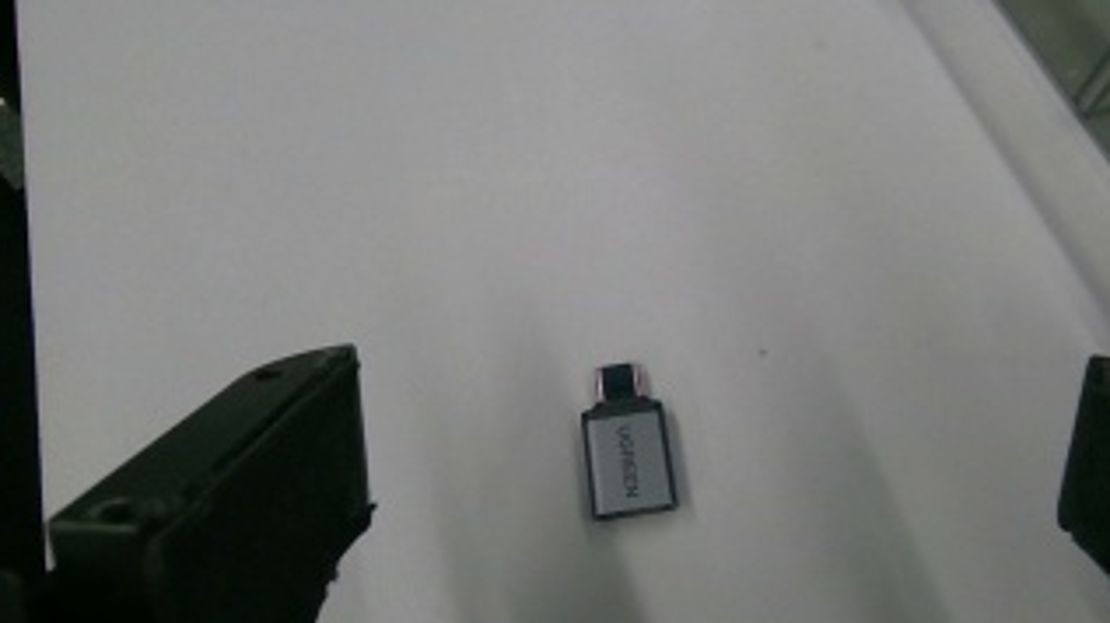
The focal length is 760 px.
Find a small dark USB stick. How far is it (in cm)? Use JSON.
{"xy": [625, 428], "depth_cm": 12.9}
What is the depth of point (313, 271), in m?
0.15
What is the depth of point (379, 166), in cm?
16.1
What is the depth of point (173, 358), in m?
0.15
